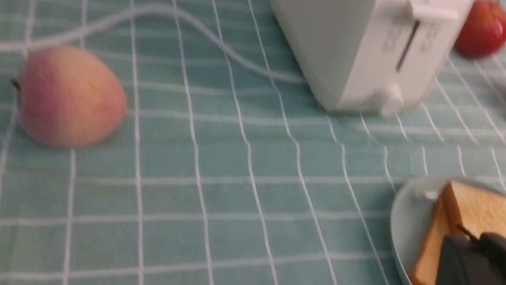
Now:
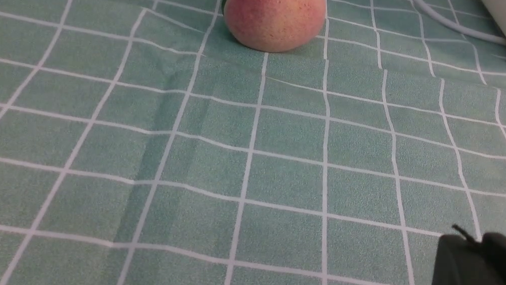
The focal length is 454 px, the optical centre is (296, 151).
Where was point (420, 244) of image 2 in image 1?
out of view
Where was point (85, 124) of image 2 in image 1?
out of view
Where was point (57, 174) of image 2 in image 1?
out of view
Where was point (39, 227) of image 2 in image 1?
out of view
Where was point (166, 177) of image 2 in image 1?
out of view
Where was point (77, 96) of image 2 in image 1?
out of view
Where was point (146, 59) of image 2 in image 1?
out of view
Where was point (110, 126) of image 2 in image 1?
out of view
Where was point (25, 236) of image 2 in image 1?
out of view
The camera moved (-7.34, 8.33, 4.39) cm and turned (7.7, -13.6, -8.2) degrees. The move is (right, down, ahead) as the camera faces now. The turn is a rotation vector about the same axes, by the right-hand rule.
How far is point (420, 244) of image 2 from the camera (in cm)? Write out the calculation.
Same point in image 1: out of view, so can't triangulate
Depth ~ 26.4 cm
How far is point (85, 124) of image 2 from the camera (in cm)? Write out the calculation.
Same point in image 1: out of view, so can't triangulate
Depth ~ 25.2 cm
